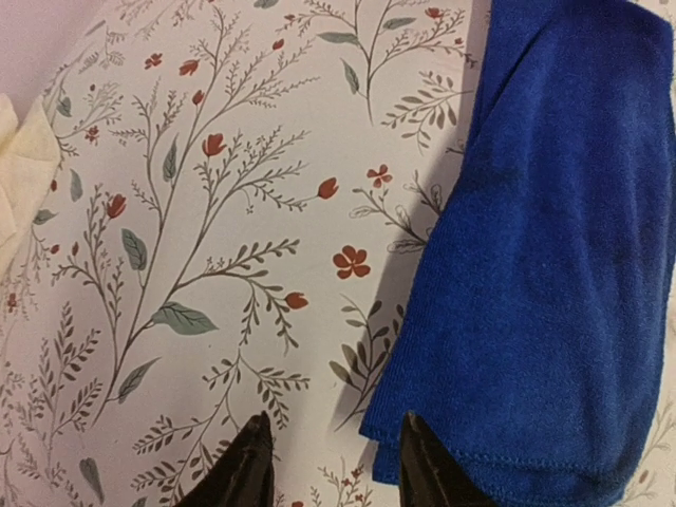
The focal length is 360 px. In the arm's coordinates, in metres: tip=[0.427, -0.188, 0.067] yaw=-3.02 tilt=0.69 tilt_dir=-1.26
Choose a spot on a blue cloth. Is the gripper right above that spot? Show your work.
Blue cloth: pixel (526, 356)
Going straight down, the gripper lands at: (358, 394)
Error right in the image ≈ 0.074 m
Error up in the image ≈ 0.014 m
Image right, in the arm's axes = (cos(yaw), sin(yaw)) = (cos(-3.02), sin(-3.02)) = (-0.993, -0.121)
Image up, in the arm's axes = (-sin(yaw), cos(yaw)) = (0.121, -0.993)
Move = error right × image right + error up × image up = 0.074 × (-0.993, -0.121) + 0.014 × (0.121, -0.993) = (-0.072, -0.023) m
Target = tip + move = (0.427, -0.188) + (-0.072, -0.023) = (0.355, -0.211) m
Distance to move = √((-0.072)² + (-0.023)²) = 0.076 m
Lined up (within 0.02 m)? 0.076 ≥ 0.02, so no
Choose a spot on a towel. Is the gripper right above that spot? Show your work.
Towel: pixel (29, 148)
Going straight down, the gripper lands at: (358, 394)
Error right in the image ≈ -0.259 m
Error up in the image ≈ 0.157 m
Image right, in the arm's axes = (cos(yaw), sin(yaw)) = (cos(-3.02), sin(-3.02)) = (-0.993, -0.121)
Image up, in the arm's axes = (-sin(yaw), cos(yaw)) = (0.121, -0.993)
Move = error right × image right + error up × image up = -0.259 × (-0.993, -0.121) + 0.157 × (0.121, -0.993) = (0.276, -0.125) m
Target = tip + move = (0.427, -0.188) + (0.276, -0.125) = (0.703, -0.313) m
Distance to move = √(0.276² + (-0.125)²) = 0.303 m
Lined up (within 0.02 m)? 0.303 ≥ 0.02, so no
